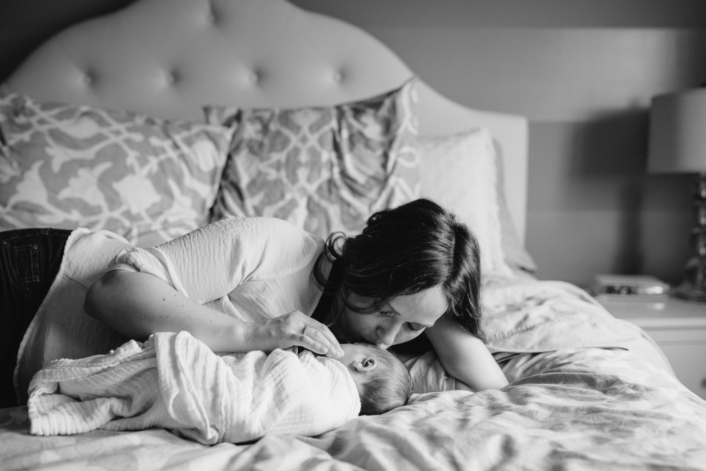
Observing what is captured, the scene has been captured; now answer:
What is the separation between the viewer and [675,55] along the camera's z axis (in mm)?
2393

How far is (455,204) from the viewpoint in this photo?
178 centimetres

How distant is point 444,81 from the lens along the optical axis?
236 centimetres

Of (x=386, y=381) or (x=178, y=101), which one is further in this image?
(x=178, y=101)

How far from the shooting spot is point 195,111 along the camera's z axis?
2182 mm

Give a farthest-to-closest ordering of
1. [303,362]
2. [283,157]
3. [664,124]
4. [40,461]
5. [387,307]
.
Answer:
[664,124]
[283,157]
[387,307]
[303,362]
[40,461]

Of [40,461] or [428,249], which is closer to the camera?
[40,461]

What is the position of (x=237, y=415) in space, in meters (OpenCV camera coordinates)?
(-0.16, 0.25, 0.81)

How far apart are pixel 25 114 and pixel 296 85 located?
93 centimetres

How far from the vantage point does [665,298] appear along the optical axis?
206 centimetres

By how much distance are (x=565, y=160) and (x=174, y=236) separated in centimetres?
164

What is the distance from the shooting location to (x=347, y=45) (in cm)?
222

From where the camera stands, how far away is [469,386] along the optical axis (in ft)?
3.96

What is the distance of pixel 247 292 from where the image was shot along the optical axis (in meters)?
1.15

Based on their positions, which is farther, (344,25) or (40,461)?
(344,25)

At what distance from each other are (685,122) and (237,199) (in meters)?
1.56

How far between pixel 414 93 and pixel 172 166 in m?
0.80

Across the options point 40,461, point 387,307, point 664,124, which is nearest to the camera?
point 40,461

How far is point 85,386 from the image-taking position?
0.88m

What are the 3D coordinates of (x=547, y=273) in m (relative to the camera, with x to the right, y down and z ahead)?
(0.82, 0.16, 2.45)

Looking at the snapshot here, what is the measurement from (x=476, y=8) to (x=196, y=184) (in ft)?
4.52

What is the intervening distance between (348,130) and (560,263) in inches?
47.3

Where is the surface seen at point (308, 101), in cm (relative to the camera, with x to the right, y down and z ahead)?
(-17, -51, 220)
